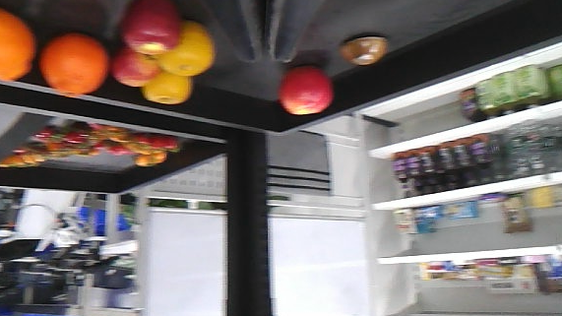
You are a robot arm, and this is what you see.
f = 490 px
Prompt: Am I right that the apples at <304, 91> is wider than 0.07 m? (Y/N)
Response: Y

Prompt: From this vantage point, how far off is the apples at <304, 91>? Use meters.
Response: Depth: 0.859 m.

